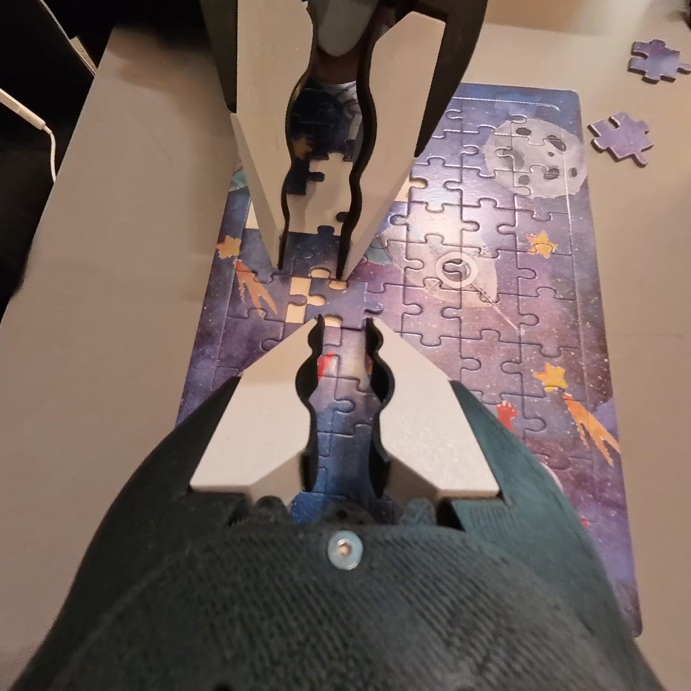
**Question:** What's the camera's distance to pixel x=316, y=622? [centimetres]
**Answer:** 4.2

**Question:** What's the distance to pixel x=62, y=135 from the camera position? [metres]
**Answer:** 0.191

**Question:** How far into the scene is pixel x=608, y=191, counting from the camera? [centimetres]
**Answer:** 17.6

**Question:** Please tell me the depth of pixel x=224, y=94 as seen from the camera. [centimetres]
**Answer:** 10.5

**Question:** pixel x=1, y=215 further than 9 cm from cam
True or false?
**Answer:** true

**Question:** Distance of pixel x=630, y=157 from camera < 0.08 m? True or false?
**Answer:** false

